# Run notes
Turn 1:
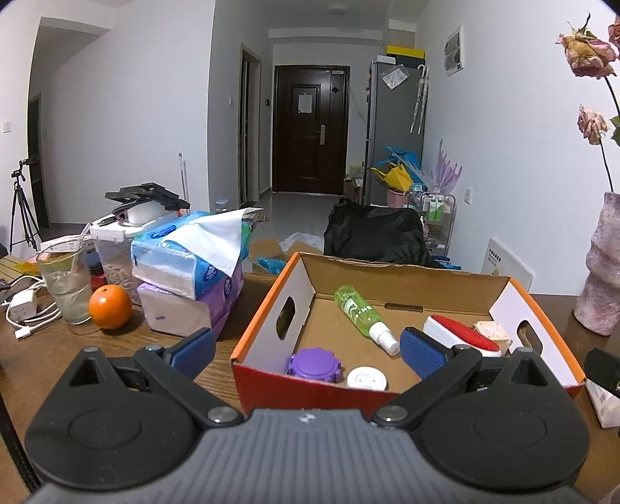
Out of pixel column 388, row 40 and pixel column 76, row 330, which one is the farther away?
pixel column 388, row 40

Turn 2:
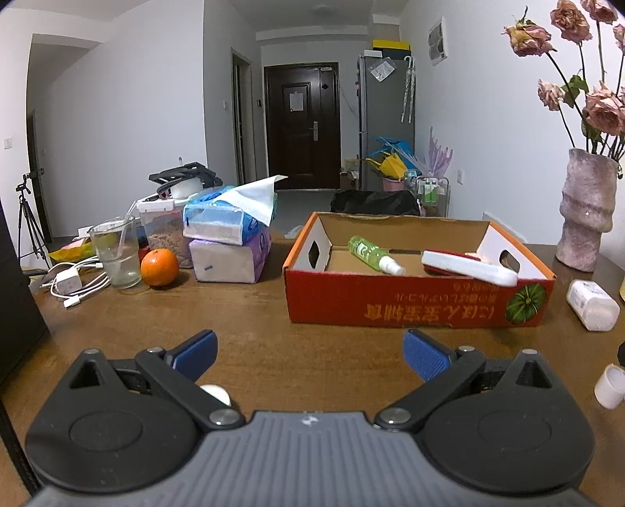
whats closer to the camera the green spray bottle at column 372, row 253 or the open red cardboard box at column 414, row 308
the open red cardboard box

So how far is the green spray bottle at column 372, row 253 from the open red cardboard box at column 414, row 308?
about 0.16 m

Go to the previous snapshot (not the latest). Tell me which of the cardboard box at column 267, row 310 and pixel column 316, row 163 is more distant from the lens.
pixel column 316, row 163

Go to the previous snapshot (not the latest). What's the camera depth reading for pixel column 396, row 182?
about 2.33 m

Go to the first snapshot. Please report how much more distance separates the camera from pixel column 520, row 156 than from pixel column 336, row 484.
about 0.90 m

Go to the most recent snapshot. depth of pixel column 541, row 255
about 0.48 m

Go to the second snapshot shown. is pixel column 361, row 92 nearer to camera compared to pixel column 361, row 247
no

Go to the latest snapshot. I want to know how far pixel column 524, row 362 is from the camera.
about 0.08 m

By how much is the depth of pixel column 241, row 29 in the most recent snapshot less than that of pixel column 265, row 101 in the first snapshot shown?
0.93 m

